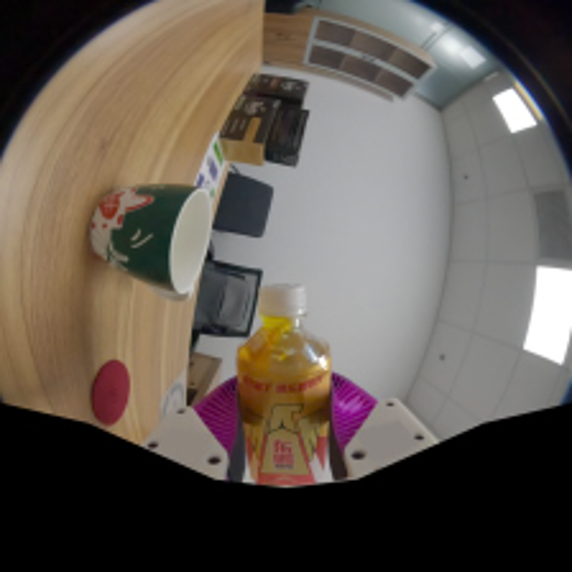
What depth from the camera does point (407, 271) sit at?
1.690 m

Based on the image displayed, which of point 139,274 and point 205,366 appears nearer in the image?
point 139,274

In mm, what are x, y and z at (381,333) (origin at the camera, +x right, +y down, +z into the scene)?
(788, 405, 1721)

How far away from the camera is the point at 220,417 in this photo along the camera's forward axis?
8.9cm

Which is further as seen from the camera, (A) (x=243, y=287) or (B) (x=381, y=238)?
(B) (x=381, y=238)

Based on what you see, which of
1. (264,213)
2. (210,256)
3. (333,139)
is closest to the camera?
(210,256)

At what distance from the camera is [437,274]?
173.5cm

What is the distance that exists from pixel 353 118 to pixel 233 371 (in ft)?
7.924

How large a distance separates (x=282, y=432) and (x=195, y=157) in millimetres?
381

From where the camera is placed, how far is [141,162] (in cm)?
16.8

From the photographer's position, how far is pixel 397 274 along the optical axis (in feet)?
5.522

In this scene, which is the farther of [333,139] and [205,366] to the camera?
[333,139]

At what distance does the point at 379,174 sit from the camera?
1.588 metres

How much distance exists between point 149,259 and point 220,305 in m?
1.044

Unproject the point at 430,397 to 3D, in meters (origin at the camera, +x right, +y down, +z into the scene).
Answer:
(1.321, 1.039, 1.538)

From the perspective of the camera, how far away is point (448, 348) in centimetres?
152.2

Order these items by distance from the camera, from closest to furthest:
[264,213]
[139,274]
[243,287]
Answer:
1. [139,274]
2. [243,287]
3. [264,213]

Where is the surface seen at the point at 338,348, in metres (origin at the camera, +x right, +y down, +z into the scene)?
(0.405, 0.507, 1.696)

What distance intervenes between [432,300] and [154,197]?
218.7 centimetres

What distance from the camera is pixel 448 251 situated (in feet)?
5.665

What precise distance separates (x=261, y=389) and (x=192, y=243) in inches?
5.56

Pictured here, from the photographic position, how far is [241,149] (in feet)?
1.288

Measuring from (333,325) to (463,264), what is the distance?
4.353ft
